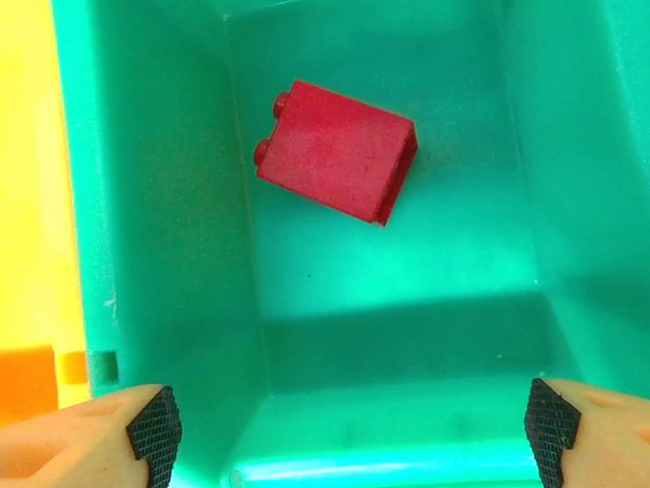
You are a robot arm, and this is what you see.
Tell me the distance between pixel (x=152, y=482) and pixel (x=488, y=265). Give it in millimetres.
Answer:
118 millimetres
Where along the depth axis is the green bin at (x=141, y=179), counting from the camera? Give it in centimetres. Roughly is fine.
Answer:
11 centimetres
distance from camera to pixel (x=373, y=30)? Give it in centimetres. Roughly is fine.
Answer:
16 centimetres
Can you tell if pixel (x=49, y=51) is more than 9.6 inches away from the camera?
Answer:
no
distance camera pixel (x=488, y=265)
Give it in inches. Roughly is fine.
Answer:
6 inches
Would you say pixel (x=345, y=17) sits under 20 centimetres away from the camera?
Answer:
yes
